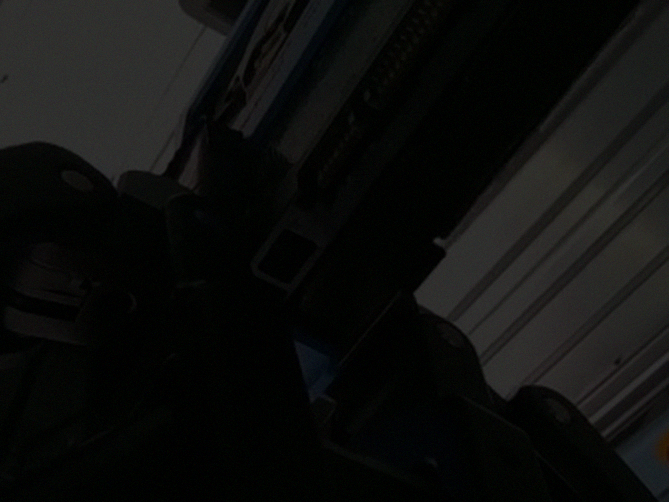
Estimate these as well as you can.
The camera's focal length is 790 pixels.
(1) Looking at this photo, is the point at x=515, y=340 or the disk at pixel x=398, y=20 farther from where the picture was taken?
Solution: The point at x=515, y=340.
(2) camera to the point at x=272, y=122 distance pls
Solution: About 15.2 cm.
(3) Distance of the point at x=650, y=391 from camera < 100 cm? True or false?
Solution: True.
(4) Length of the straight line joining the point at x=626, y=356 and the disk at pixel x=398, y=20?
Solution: About 50.1 cm.
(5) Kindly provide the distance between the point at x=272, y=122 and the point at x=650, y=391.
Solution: About 49.7 cm.
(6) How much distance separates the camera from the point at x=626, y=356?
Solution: About 56.3 cm.
